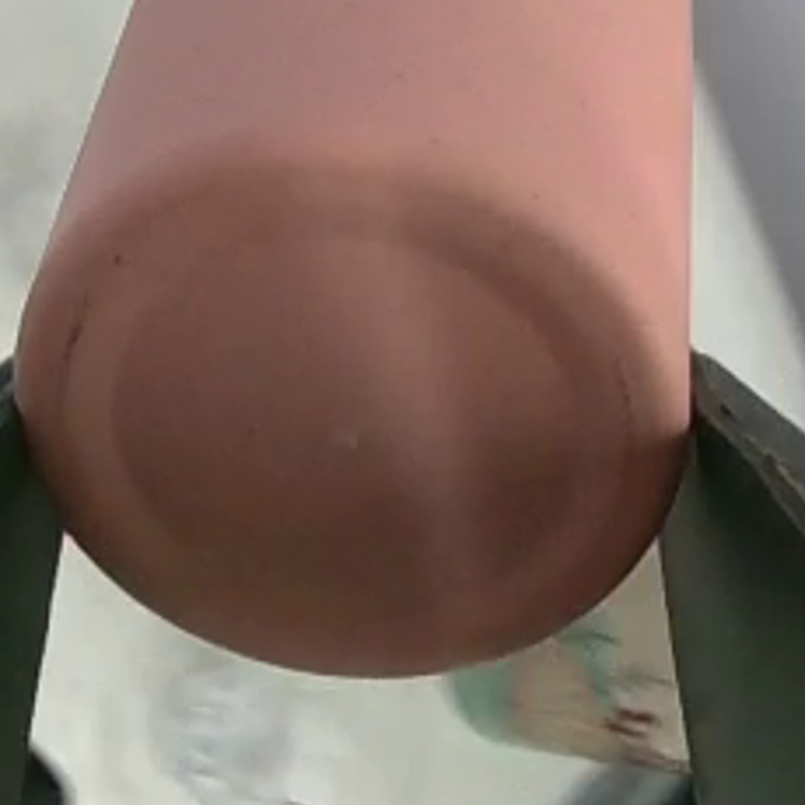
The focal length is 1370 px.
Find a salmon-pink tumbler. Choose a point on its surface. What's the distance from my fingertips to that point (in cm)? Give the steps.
Where the fingertips would meet: at (355, 391), depth ≈ 14.9 cm
Salmon-pink tumbler: at (355, 334), depth ≈ 11.8 cm
Ahead = object depth - fingertip depth = 11.8 - 14.9 = -3.1 cm
Right of the fingertips ≈ 0.0 cm
Down from the fingertips ≈ -0.9 cm
Total distance = sqrt(ahead^2 + right^2 + down^2) = sqrt((-3.1)^2 + 0.0^2 + (-0.9)^2) = 3.2 cm
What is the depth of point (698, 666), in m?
0.12
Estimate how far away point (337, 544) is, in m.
0.13
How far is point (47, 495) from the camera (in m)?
0.13
